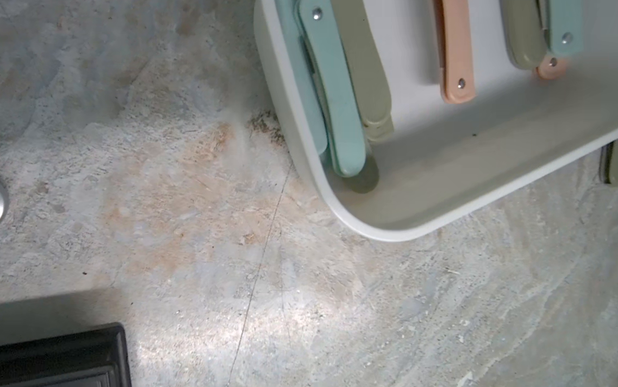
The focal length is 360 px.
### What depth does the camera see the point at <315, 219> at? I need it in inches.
approximately 9.5in

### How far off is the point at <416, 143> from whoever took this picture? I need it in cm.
approximately 25.5cm

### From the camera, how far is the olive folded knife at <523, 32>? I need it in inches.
approximately 10.5in

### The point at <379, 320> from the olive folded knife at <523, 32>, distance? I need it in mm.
approximately 207mm

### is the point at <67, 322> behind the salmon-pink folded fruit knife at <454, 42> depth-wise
nope

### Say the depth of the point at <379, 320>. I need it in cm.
approximately 26.9cm

